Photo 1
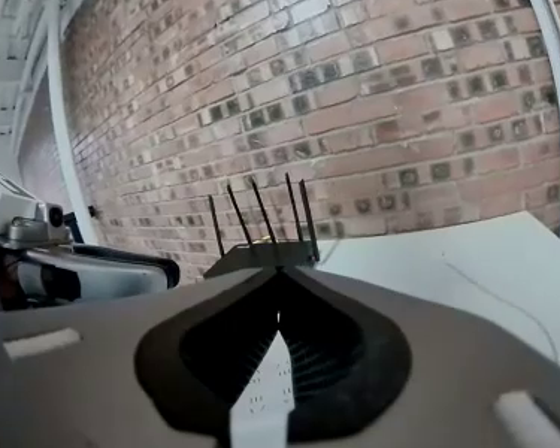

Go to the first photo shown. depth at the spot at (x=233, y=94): 58.5 cm.
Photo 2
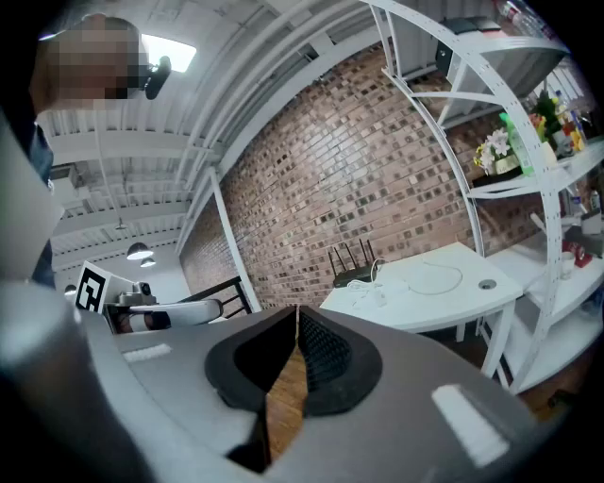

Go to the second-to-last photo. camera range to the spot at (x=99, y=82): 86.3 cm.
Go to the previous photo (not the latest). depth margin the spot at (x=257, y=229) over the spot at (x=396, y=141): 29.2 cm.
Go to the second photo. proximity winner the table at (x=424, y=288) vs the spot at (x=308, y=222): The table at (x=424, y=288).
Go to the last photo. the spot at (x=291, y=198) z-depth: 120.3 cm.
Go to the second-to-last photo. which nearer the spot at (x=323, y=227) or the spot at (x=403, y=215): The spot at (x=403, y=215).
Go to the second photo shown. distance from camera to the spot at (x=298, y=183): 113.3 cm.
